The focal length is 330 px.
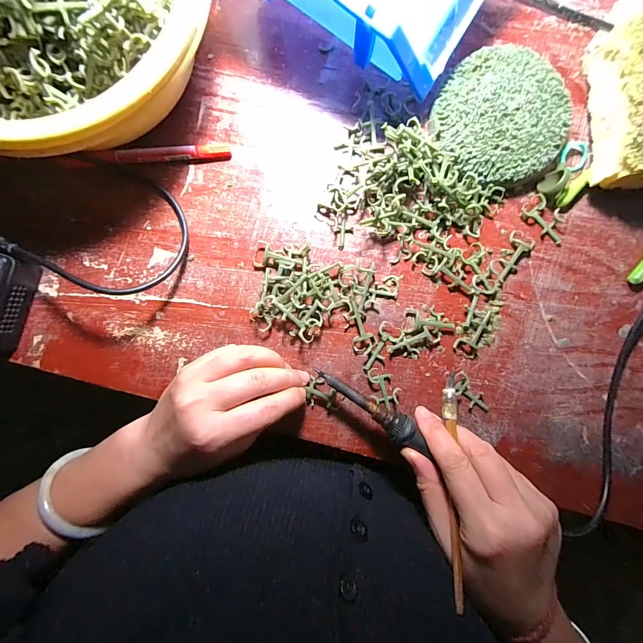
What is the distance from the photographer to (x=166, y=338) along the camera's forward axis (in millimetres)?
282

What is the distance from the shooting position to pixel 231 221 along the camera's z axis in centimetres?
28.0

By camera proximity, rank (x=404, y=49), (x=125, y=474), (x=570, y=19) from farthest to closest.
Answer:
(x=570, y=19), (x=125, y=474), (x=404, y=49)

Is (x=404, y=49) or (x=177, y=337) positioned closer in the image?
(x=404, y=49)

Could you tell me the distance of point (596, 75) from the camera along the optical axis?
260mm

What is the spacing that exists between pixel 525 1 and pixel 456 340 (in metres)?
0.286

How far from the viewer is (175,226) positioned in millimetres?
281

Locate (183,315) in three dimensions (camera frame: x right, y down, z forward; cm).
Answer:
(-11.7, -0.5, 28.1)

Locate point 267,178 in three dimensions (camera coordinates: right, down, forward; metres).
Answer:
(-0.046, -0.121, 0.280)

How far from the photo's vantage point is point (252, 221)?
28.1cm

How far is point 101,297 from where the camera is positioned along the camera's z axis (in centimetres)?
28.1

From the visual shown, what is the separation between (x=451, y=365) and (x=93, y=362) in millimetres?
305

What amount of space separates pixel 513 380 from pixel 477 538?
0.442ft

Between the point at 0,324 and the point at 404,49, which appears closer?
the point at 404,49

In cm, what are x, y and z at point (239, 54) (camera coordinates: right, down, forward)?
(-6.9, -22.5, 27.8)

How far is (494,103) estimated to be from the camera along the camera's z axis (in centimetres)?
25.4

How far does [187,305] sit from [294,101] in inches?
7.65

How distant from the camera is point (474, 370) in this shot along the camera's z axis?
0.926 feet

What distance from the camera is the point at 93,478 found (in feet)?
0.815

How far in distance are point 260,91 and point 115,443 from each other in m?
0.307

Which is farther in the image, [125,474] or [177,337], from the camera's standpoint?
[177,337]

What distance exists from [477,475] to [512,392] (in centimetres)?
9.5

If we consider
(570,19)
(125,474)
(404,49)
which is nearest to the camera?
(404,49)
